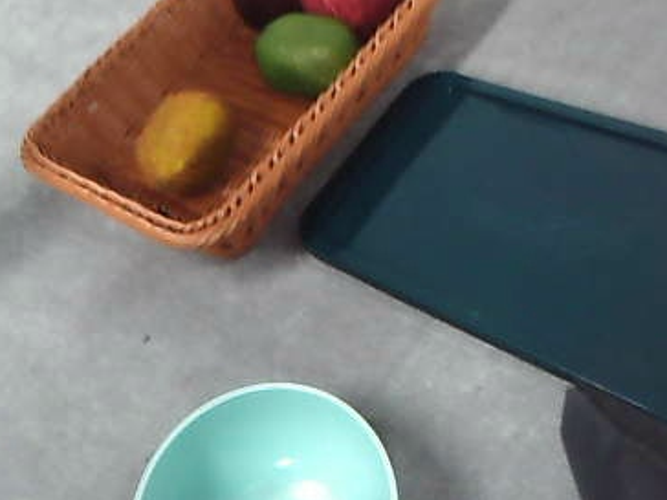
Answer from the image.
<question>Sideways move to line up with the green fruit, please. Give it in centimeters. Digits only. Positive means right.</question>
<answer>2.9</answer>
